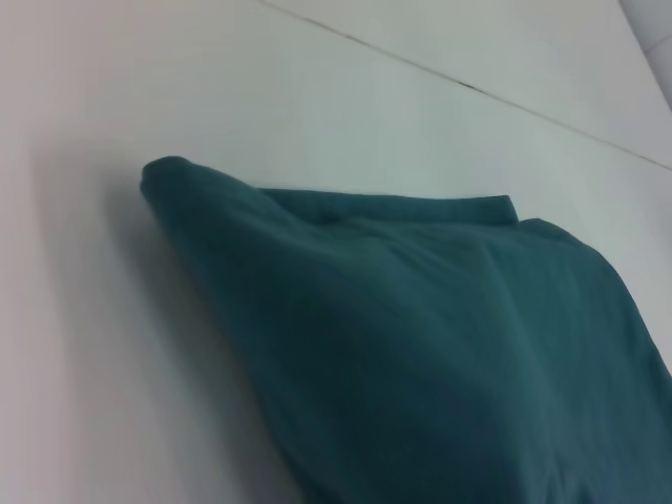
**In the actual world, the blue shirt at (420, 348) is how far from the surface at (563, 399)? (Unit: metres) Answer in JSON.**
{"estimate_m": 0.111}

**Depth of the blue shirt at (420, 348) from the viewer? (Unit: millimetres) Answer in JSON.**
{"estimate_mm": 202}

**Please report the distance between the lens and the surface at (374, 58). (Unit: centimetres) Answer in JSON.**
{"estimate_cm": 38.9}

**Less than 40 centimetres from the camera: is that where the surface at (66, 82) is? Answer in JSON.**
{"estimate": true}

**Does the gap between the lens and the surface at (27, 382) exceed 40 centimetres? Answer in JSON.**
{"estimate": false}

